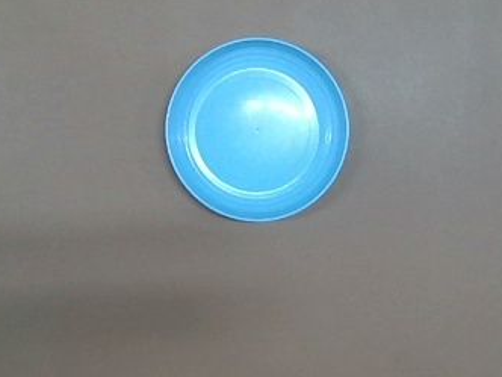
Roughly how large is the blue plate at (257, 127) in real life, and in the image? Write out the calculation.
Actual size ~ 19.8 cm
Opposite edges: (165, 129), (348, 129)
Apparent size = 348 - 165 = 183 px
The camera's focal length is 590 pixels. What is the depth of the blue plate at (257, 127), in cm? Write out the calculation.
Distance from the camera = focal length * actual size / apparent size = 590 * 19.8 / 183 = 63.8 cm
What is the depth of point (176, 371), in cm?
67.9
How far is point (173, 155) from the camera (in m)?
0.636
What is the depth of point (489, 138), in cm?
65.1
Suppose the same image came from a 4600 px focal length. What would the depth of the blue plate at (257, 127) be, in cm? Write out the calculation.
Distance from the camera = focal length * actual size / apparent size = 4600 * 19.8 / 183 = 497.7 cm
